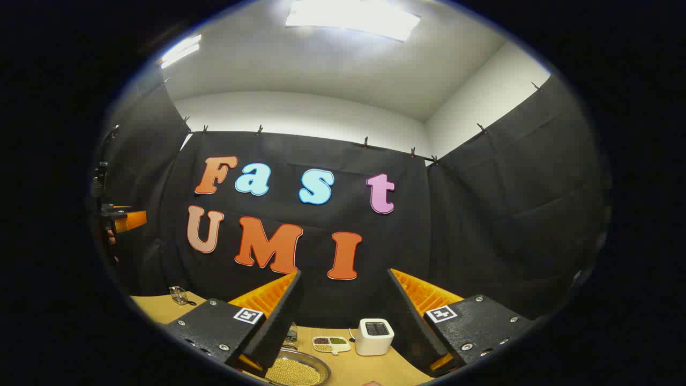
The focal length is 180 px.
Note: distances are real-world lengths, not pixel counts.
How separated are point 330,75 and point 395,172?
2.422m

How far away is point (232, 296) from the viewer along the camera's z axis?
0.642 m

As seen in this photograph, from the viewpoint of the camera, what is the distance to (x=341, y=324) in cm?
71.8

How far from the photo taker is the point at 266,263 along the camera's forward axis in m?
0.752

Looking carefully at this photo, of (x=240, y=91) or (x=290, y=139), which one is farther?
(x=240, y=91)

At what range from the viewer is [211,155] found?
0.895 m

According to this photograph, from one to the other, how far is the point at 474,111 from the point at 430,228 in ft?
7.500

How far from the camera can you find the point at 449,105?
87.43 inches

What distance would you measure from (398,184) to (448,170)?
1.363ft

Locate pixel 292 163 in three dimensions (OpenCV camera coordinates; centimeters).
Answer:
(-31.9, -23.9, 100.6)

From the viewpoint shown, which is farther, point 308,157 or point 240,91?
point 240,91

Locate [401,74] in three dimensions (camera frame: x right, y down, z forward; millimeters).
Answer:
(946, -2287, 1994)

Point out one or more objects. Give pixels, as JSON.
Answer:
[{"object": "white appliance", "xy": [374, 336]}, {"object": "glass", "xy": [290, 333]}, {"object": "small divided dish", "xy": [331, 343]}]

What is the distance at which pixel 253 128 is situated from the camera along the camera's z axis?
7.098 feet

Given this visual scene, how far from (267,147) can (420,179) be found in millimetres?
1117

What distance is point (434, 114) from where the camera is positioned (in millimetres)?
2620

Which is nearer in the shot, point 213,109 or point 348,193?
point 348,193

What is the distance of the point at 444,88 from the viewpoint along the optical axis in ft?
6.745
